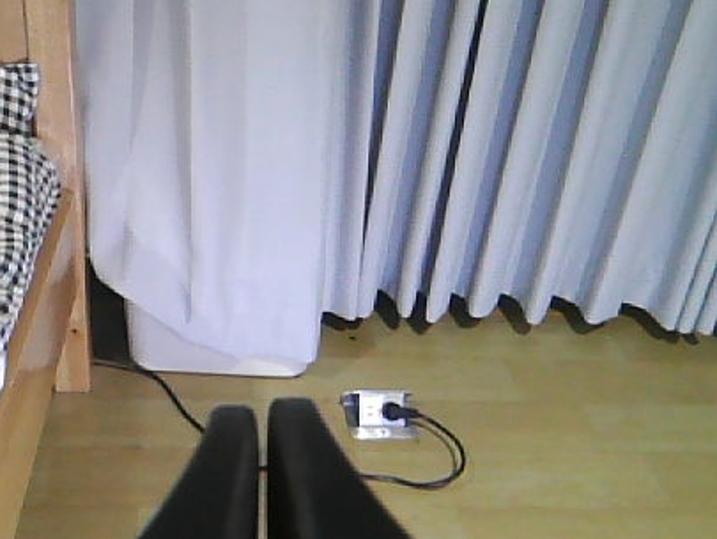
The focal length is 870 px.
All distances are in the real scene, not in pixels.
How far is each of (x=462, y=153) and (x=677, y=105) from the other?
0.384 meters

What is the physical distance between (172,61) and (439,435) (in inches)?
30.50

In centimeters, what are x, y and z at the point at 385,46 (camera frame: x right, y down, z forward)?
(4.5, -37.8, 149.8)

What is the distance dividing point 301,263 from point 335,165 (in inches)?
7.34

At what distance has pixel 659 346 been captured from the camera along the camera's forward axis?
1.873 meters

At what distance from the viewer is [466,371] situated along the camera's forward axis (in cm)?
172.3

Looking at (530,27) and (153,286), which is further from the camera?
(530,27)

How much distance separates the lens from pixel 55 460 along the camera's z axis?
1.378 metres

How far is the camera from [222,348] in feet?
4.980

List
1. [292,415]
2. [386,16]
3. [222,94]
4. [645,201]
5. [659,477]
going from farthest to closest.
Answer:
1. [645,201]
2. [659,477]
3. [386,16]
4. [222,94]
5. [292,415]

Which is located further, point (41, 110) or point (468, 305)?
point (468, 305)

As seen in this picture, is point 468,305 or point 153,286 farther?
point 468,305

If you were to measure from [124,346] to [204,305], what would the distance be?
9.26 inches

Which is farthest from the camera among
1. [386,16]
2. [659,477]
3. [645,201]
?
[645,201]

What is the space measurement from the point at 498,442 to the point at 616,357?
39.7 cm

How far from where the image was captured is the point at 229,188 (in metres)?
1.411

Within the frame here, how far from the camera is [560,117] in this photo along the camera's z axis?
5.420 feet

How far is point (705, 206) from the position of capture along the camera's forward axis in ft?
5.692

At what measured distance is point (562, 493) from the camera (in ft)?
4.846

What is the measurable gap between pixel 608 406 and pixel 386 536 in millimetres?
1674

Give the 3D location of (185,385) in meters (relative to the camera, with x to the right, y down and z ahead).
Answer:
(-0.314, 0.211, 1.573)

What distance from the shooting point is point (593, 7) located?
1.551 m

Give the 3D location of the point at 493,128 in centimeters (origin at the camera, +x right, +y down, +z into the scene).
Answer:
(24.2, -25.6, 162.6)
